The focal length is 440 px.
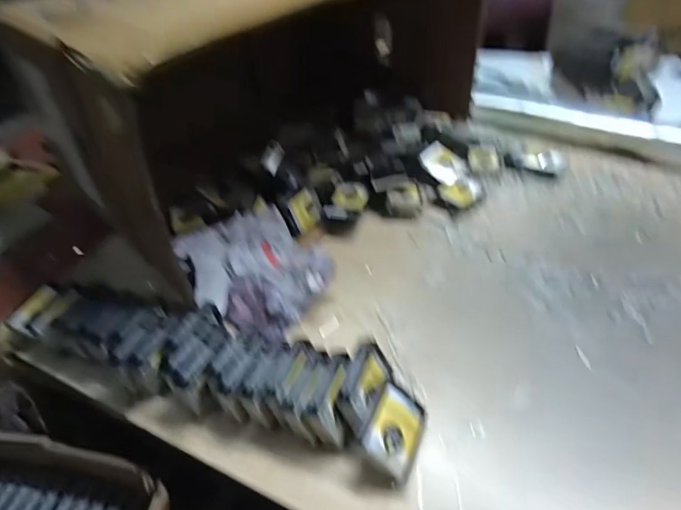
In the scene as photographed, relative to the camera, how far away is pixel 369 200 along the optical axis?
2.268 ft

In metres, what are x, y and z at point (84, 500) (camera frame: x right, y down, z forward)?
(-0.291, 0.278, 0.505)

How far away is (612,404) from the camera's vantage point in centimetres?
43.5

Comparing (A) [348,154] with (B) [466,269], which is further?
(A) [348,154]

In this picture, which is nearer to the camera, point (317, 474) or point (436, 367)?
point (317, 474)

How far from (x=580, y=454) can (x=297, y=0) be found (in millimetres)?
612

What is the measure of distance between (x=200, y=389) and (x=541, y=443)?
0.327m

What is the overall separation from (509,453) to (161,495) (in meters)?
0.344

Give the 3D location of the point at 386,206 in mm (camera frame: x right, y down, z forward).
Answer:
(70, -76, 678)

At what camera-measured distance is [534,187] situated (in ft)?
2.344

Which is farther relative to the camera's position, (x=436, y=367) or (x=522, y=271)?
(x=522, y=271)

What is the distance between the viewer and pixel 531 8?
195.5 cm

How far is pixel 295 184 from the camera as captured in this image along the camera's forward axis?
2.214ft

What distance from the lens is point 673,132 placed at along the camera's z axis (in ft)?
2.312

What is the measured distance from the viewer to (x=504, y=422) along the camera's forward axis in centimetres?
43.5

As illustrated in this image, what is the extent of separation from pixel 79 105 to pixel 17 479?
0.445m

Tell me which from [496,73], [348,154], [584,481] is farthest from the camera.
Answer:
[496,73]

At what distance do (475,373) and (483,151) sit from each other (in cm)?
44.0

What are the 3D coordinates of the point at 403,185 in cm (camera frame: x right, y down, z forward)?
(9.8, -11.1, 69.3)

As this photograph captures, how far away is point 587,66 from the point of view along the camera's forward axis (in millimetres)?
798

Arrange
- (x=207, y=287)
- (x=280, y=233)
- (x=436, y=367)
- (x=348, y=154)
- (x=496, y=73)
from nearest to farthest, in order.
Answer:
(x=436, y=367) → (x=207, y=287) → (x=280, y=233) → (x=348, y=154) → (x=496, y=73)

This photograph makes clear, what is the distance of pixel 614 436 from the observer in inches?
16.33

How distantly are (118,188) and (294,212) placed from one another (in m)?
0.235
